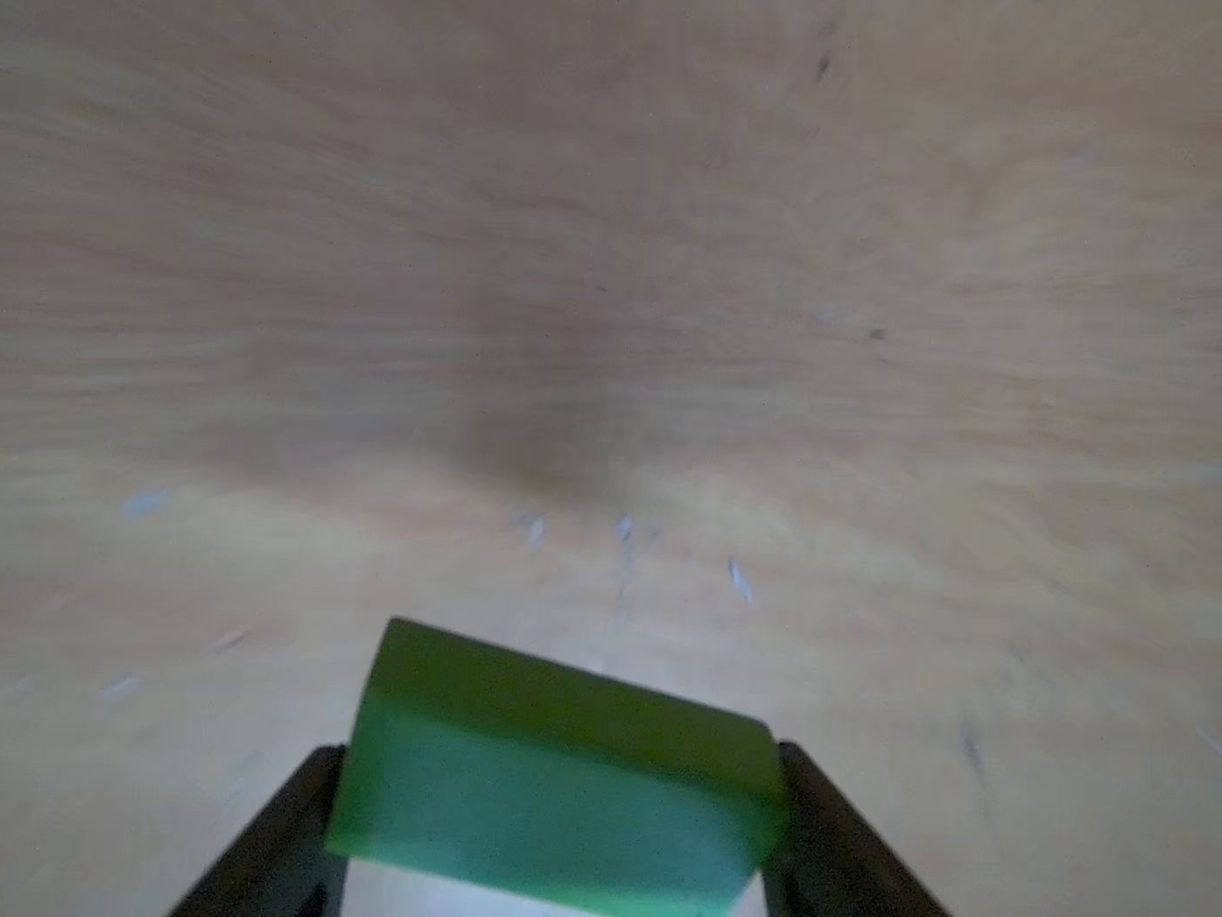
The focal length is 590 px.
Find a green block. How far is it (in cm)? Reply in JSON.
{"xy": [550, 782], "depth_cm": 7.6}
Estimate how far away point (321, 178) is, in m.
0.12
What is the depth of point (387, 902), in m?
0.14
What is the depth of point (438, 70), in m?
0.12
